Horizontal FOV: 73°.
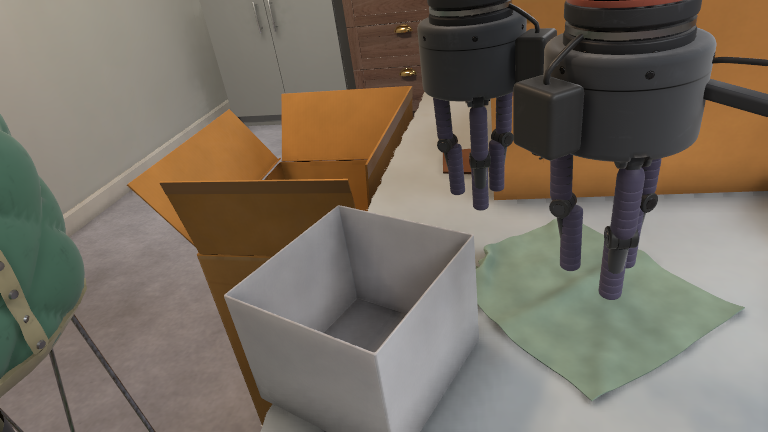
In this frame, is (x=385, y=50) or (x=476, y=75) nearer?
(x=476, y=75)

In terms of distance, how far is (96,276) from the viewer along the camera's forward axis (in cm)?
203.8

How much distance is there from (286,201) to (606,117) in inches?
26.05

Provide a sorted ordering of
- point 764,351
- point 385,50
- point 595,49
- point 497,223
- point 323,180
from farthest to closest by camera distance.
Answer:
point 385,50
point 323,180
point 497,223
point 764,351
point 595,49

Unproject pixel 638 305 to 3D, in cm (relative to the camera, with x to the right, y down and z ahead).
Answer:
(22.8, 8.0, 46.1)

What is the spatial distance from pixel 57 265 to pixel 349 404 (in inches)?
14.44

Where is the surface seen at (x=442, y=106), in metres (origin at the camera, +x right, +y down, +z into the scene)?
(0.050, -0.094, 0.442)

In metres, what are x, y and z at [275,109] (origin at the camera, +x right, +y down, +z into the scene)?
(-0.680, -0.667, 3.227)

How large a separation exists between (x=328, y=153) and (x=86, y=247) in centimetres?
152.4

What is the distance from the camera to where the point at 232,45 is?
3068mm

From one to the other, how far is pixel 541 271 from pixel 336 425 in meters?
0.26

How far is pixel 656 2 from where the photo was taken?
235 mm

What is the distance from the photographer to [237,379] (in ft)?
4.81

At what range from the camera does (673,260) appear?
512 mm

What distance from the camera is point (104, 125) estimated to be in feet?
8.43

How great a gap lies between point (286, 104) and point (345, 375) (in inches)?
43.38

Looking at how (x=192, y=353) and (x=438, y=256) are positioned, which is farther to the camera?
(x=192, y=353)

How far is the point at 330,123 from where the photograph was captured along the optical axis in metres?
1.31

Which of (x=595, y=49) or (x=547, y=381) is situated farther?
(x=547, y=381)

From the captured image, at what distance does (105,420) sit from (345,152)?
980 mm

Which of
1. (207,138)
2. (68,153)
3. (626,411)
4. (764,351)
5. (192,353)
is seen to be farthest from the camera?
(68,153)

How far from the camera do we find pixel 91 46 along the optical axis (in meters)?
2.49

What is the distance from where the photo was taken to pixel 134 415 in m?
1.40
